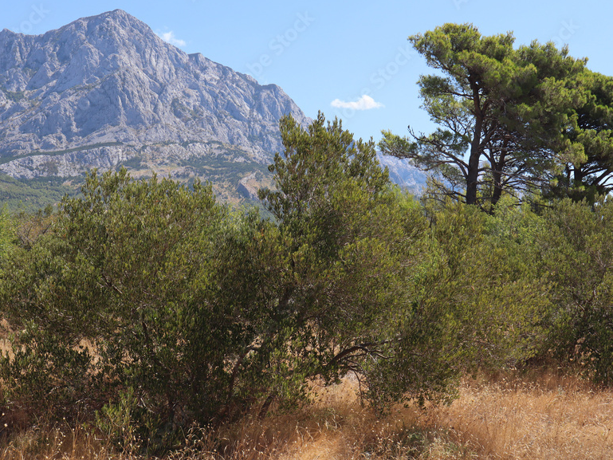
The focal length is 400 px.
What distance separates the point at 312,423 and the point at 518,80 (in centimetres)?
2142

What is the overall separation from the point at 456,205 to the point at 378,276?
4.05 m

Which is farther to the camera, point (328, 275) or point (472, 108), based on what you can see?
point (472, 108)

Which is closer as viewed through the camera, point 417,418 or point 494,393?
point 417,418

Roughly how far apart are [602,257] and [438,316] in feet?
28.8

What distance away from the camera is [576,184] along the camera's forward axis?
2273cm

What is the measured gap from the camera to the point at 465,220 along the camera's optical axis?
387 inches

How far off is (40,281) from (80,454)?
129 inches

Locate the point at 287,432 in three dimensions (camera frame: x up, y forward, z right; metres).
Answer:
(-4.34, 8.64, -0.40)

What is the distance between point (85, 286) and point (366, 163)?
249 inches

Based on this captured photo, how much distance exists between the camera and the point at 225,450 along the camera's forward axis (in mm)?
7492

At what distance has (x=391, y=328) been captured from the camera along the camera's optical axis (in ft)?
27.0

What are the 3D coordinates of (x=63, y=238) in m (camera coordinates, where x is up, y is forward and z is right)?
(-0.17, 8.29, -5.02)

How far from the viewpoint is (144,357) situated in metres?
7.69

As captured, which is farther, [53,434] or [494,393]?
[494,393]

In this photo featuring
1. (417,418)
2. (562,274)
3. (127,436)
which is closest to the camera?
(127,436)

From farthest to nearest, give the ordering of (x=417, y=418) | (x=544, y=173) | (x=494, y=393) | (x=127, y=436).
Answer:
(x=544, y=173)
(x=494, y=393)
(x=417, y=418)
(x=127, y=436)

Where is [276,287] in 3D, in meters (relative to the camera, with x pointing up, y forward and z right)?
(-1.16, 8.10, -0.61)

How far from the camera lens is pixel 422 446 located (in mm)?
8074

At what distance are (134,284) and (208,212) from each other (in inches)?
93.3

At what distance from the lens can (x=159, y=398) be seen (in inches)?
312

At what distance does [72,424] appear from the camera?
8.17 meters

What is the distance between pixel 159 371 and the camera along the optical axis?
7602 mm
